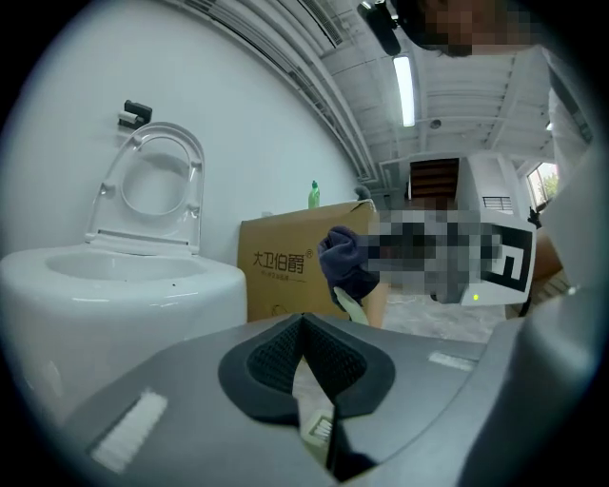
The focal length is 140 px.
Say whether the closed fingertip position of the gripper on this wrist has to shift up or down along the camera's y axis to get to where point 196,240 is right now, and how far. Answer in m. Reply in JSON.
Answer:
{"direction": "up", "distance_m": 0.062}

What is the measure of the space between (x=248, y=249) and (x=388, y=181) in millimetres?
4171

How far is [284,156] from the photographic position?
1226 millimetres

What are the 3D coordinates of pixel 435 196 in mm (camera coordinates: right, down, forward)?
(3537, -1245, 2969)

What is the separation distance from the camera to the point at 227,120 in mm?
752

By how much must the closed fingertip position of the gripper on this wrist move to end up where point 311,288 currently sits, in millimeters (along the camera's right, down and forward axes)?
(21, 121, 416)

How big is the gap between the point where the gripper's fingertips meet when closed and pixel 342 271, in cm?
7.4

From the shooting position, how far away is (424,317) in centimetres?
85.8

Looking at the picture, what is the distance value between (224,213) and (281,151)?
32.25 inches

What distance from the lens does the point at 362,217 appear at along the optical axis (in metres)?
0.450

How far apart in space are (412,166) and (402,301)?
10.605 feet

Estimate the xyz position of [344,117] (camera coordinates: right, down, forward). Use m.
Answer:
(0.618, -1.890, 1.716)

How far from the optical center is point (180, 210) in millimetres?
395

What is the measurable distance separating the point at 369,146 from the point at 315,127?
1610 mm

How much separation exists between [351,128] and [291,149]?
141.9 cm

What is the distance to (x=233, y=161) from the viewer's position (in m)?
0.828

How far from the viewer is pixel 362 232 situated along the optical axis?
0.447 metres

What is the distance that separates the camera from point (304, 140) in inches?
59.21

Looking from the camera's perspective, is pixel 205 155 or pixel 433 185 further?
pixel 433 185

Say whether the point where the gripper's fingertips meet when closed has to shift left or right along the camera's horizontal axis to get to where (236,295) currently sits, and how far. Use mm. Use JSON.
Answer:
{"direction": "left", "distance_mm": 71}

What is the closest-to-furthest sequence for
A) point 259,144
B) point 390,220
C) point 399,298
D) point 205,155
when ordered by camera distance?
point 390,220, point 205,155, point 259,144, point 399,298

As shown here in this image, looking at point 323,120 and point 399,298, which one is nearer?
point 399,298

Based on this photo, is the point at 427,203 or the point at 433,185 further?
the point at 427,203

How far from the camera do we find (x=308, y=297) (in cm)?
52.8

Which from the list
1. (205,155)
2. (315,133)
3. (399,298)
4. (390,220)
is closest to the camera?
(390,220)

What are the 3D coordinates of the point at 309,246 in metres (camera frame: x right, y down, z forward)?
(0.022, 0.017, 0.547)

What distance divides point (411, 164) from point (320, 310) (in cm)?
394.8
